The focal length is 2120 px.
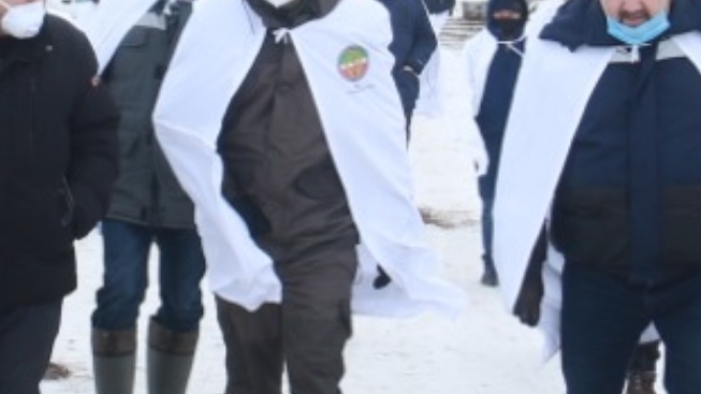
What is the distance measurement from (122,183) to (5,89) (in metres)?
1.59

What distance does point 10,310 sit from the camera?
6.03m

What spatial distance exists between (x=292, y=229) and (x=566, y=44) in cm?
97

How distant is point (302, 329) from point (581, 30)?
1.19 m

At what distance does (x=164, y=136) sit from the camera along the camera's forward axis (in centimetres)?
649

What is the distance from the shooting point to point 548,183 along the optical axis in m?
6.11

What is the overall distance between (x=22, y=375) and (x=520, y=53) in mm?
6432

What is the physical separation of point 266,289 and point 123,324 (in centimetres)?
161

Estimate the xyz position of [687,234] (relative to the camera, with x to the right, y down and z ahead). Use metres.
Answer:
(0.94, 0.11, 5.93)

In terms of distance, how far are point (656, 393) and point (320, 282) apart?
3373mm

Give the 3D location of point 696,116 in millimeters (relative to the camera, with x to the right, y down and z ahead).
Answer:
(972, -226, 5985)

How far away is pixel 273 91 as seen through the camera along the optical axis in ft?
20.7

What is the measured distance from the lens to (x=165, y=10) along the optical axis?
299 inches

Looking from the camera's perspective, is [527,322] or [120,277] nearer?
[527,322]

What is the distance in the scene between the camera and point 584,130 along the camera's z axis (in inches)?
238

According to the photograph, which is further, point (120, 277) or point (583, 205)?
point (120, 277)

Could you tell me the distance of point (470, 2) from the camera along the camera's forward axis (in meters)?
48.9

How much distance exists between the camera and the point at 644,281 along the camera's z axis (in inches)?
237

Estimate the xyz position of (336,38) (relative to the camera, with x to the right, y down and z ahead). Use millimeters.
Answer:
(-42, -474, 6343)

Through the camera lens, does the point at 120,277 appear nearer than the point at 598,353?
No

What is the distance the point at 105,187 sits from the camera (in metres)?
6.17
